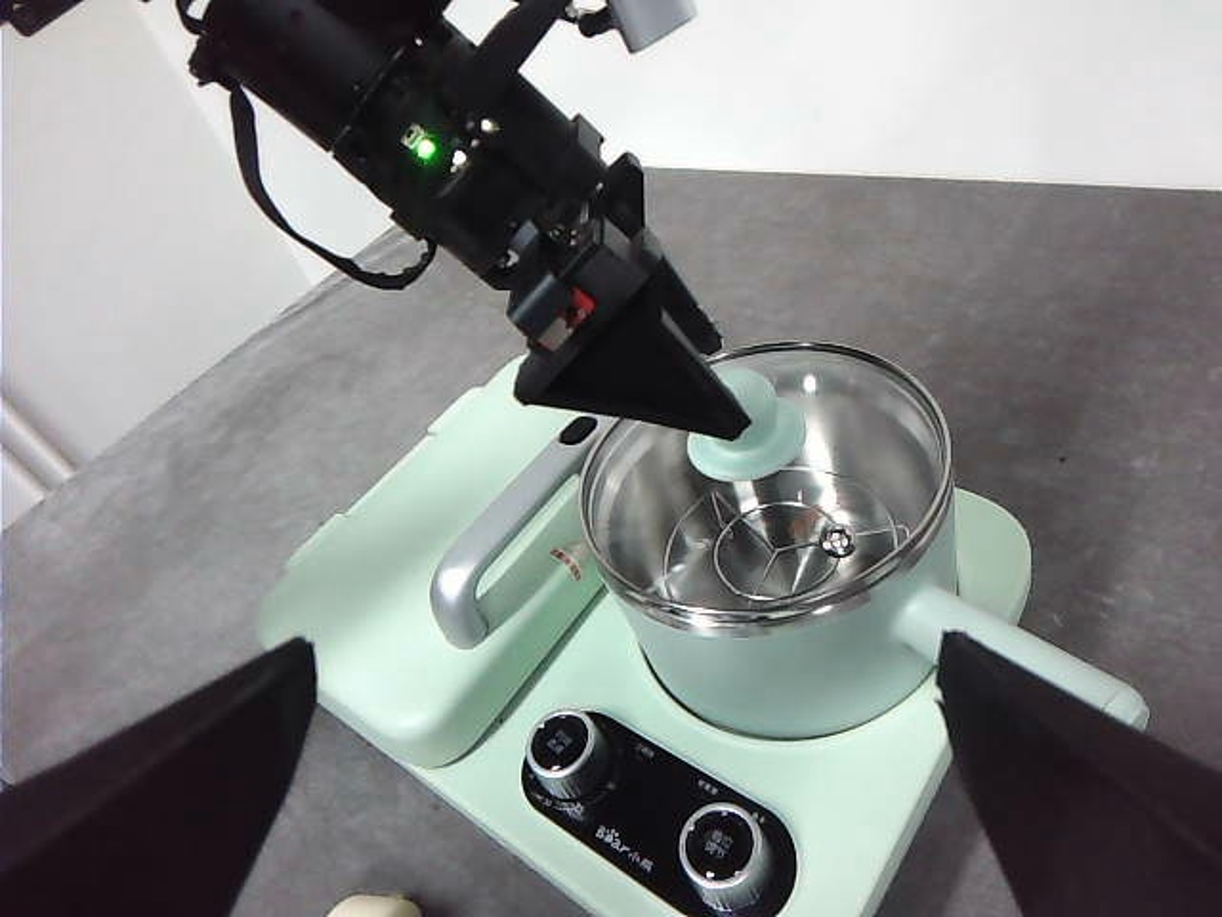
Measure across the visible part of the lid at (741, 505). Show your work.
Actual size ≈ 15.3 cm
Opposite edges: (615, 589), (921, 387)
Size in pixels = √((921 - 615)² + (589 - 387)²) = 367 px
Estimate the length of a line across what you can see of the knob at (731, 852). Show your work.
Actual size ≈ 3.1 cm
Opposite edges: (691, 879), (761, 833)
Size in pixels = √((761 - 691)² + (879 - 833)²) = 84 px
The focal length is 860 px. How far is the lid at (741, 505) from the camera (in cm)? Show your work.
Distance = focal length × actual size / size in pixels = 860 × 15.3 / 367 = 35.9 cm
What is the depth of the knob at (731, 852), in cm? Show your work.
Distance = focal length × actual size / size in pixels = 860 × 3.1 / 84 = 31.7 cm
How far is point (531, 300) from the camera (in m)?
0.28
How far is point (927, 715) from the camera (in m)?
0.36
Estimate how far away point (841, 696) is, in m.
0.35
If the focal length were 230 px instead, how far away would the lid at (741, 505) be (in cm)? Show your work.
Distance = focal length × actual size / size in pixels = 230 × 15.3 / 367 = 9.6 cm
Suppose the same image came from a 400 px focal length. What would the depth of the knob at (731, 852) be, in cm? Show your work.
Distance = focal length × actual size / size in pixels = 400 × 3.1 / 84 = 14.8 cm
